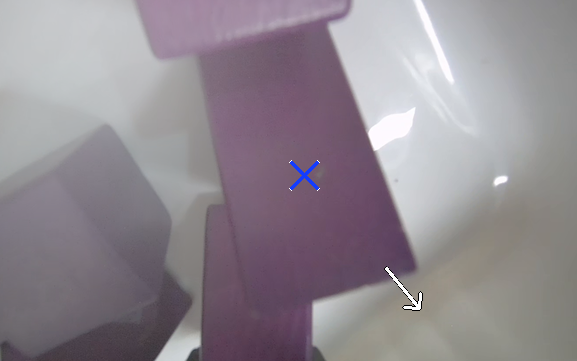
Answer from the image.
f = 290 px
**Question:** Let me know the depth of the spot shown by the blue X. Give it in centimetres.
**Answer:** About 5.6 cm.

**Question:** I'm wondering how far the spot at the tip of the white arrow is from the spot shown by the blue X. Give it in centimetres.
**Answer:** About 8.3 cm.

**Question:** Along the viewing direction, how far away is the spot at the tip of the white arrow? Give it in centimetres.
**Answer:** About 11.1 cm.

